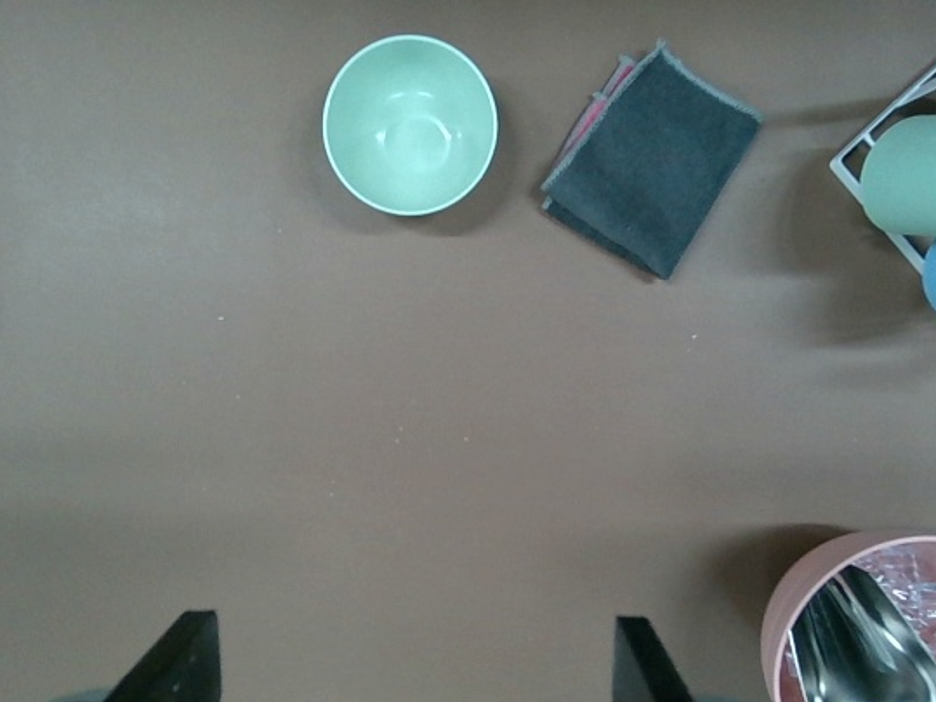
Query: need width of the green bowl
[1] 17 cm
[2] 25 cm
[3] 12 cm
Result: [3] 12 cm
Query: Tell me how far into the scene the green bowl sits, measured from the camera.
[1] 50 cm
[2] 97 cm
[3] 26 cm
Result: [1] 50 cm
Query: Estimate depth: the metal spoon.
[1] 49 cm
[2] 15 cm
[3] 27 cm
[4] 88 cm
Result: [1] 49 cm
